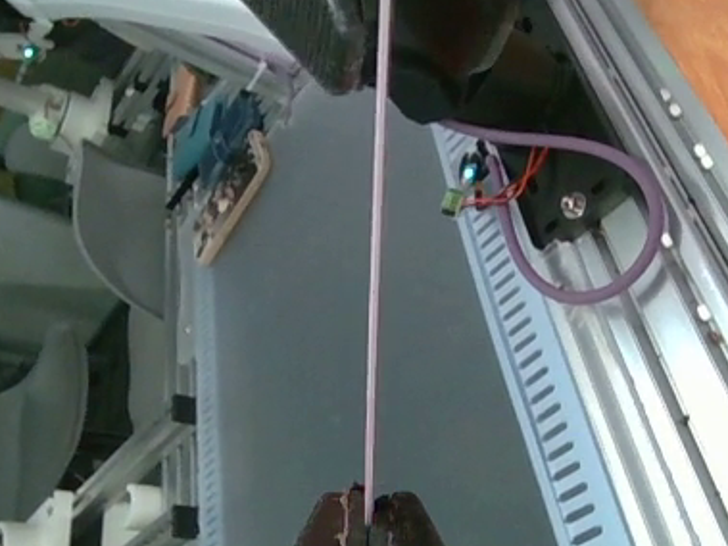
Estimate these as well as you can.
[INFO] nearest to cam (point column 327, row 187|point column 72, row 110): point column 327, row 187
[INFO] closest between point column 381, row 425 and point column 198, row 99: point column 381, row 425
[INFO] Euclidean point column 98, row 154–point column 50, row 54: 17 inches
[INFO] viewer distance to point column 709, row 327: 14 inches
